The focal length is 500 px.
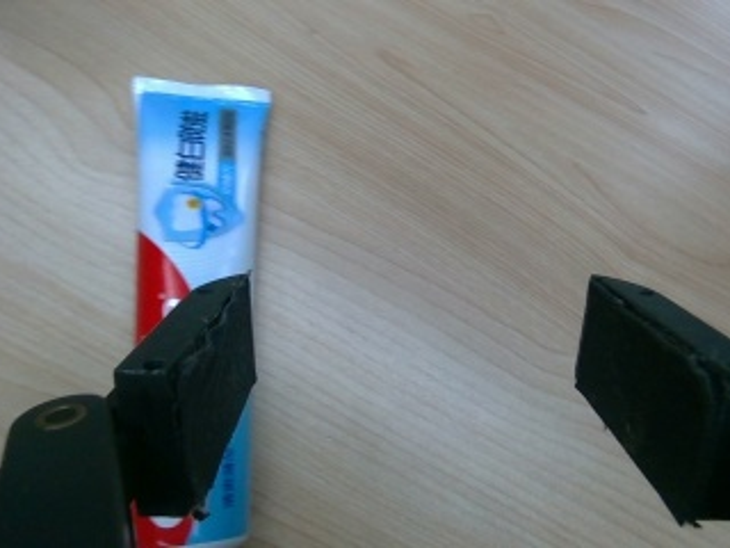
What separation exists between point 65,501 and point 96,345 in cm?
15.5

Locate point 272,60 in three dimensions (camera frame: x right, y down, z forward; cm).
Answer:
(-4.5, -10.5, 24.3)

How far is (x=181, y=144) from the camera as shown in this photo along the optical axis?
7.88 inches

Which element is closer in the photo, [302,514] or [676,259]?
[302,514]

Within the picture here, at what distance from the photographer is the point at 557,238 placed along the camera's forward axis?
0.784 feet

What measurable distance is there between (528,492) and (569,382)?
5.1cm

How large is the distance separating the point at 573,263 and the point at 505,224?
0.038 m

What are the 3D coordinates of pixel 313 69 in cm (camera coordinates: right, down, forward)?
(-2.5, -10.1, 24.5)

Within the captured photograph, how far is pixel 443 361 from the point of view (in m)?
0.212

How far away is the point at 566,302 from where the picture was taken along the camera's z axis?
9.05 inches

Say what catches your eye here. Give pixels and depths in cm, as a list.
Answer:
- tube [199,195]: 19.0 cm

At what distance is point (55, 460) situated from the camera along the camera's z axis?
0.058m

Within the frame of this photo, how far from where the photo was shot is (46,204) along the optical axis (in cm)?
20.3

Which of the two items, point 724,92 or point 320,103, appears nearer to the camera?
point 320,103

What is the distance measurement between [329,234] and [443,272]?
54 mm

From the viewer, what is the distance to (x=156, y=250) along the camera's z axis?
7.01 inches

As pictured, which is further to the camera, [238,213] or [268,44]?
[268,44]

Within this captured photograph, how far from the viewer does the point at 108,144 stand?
21.5 centimetres
